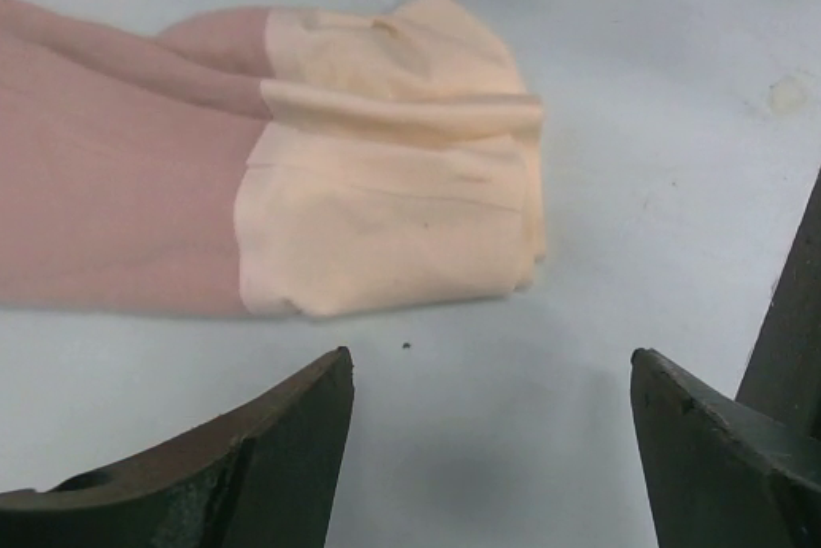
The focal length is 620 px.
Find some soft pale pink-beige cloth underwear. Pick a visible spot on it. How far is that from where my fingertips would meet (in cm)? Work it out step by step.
Where the fingertips would meet: at (488, 368), depth ≈ 14.9 cm
Soft pale pink-beige cloth underwear: at (248, 161), depth ≈ 16.6 cm
Forward = object depth - fingertip depth = 16.6 - 14.9 = 1.7 cm
Right of the fingertips ≈ -6.5 cm
Down from the fingertips ≈ -5.3 cm
Total distance = √(forward² + right² + down²) = √(1.7² + (-6.5)² + (-5.3)²) = 8.6 cm
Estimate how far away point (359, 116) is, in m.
0.165
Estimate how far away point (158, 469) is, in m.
0.080
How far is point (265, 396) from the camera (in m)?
0.114
